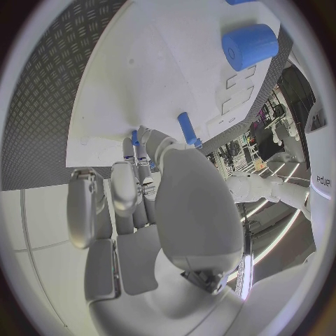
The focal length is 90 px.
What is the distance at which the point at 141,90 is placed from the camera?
87mm

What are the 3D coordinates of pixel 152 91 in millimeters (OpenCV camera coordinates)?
(-14, -70, 95)

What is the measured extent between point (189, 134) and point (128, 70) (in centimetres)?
9.9

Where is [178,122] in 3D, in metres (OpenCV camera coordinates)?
(0.026, -0.069, 0.172)

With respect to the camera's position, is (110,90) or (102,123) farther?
(102,123)

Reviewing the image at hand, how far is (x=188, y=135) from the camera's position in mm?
129

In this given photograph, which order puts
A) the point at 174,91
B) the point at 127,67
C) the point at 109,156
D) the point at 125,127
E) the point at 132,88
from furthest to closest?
1. the point at 109,156
2. the point at 125,127
3. the point at 174,91
4. the point at 132,88
5. the point at 127,67

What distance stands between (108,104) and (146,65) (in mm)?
52

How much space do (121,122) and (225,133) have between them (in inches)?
16.78

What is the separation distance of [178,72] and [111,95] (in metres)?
0.074

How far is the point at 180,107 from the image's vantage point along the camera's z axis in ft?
0.438

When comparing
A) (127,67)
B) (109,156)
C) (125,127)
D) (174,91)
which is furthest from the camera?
(109,156)

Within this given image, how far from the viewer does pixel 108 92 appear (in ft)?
0.236

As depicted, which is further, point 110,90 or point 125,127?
point 125,127

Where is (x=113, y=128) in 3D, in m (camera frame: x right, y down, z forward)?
(-0.074, -0.045, 0.118)

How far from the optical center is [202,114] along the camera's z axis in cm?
16.8

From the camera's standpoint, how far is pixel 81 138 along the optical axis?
100 millimetres

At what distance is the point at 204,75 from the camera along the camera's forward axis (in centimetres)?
9.1

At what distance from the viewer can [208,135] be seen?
0.920ft

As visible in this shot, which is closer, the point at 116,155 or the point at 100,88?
the point at 100,88

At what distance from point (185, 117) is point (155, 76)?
0.074 meters

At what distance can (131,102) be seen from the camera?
0.096 meters
